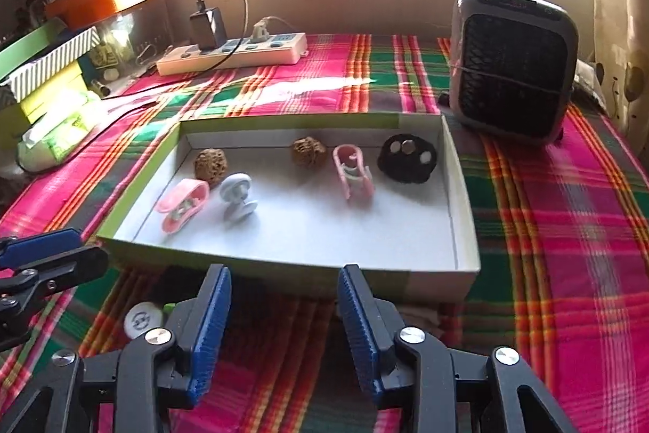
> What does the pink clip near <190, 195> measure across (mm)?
26
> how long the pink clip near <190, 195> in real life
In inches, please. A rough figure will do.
2
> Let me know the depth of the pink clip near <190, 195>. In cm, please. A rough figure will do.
26
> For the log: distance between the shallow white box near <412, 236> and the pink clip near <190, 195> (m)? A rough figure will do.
0.17
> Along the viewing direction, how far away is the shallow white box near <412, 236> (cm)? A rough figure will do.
20
